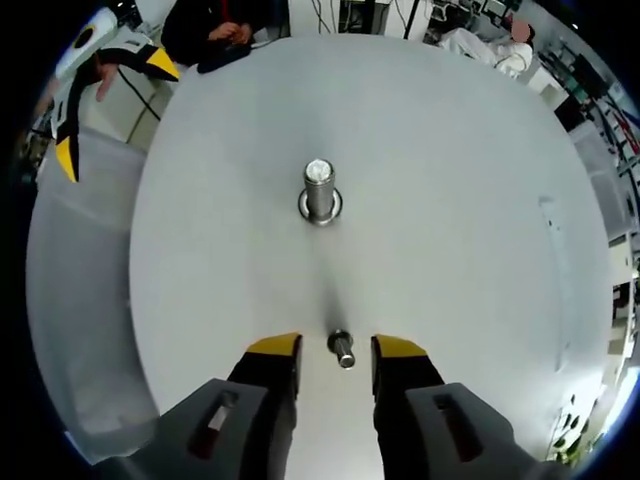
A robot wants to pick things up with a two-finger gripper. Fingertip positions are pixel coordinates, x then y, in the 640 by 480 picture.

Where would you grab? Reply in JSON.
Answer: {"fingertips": [[286, 218], [351, 174]]}

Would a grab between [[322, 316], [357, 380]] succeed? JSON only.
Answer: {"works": true}

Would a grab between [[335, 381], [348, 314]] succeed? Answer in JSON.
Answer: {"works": true}

